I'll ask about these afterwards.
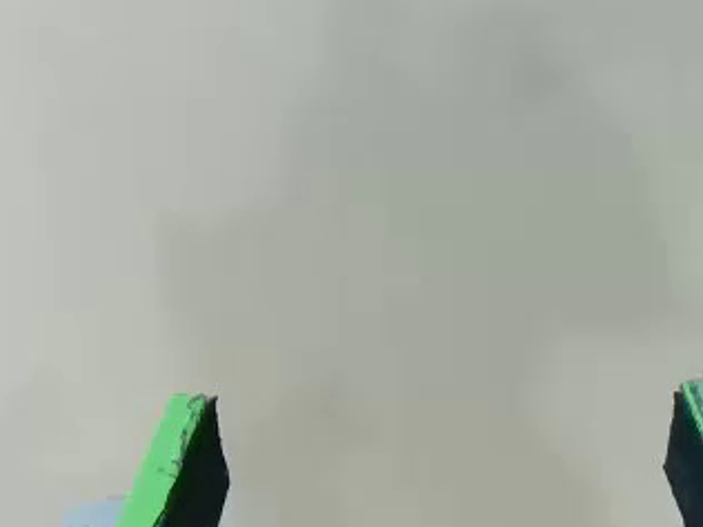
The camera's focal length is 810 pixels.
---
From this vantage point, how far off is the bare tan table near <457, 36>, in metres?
roughly 0.244 m
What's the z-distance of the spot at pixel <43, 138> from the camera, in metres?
roughly 0.275 m
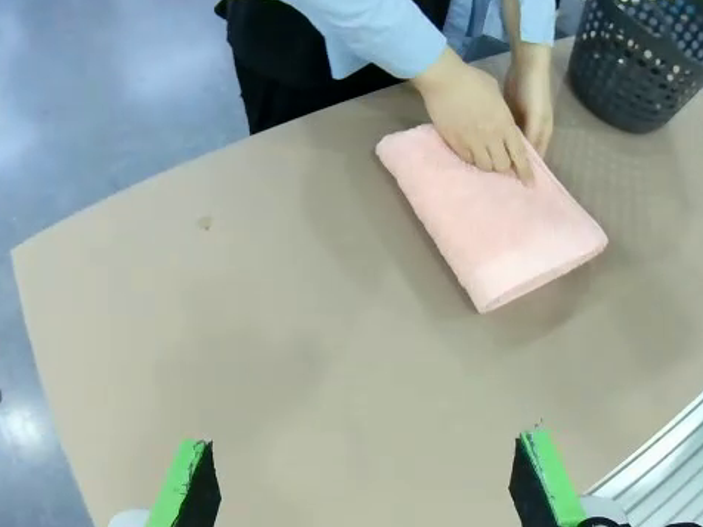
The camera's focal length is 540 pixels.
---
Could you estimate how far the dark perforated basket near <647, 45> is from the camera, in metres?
roughly 0.596 m
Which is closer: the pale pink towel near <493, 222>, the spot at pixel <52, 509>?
the pale pink towel near <493, 222>
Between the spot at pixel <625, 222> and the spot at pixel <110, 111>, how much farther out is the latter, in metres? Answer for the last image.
roughly 1.131 m
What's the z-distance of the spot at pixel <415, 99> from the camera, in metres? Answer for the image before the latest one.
roughly 0.246 m
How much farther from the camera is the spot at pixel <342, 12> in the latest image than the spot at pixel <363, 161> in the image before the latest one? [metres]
0.271 m
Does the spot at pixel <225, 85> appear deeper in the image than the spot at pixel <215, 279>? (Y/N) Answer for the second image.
Y
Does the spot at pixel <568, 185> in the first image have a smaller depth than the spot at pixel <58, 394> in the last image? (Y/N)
Y
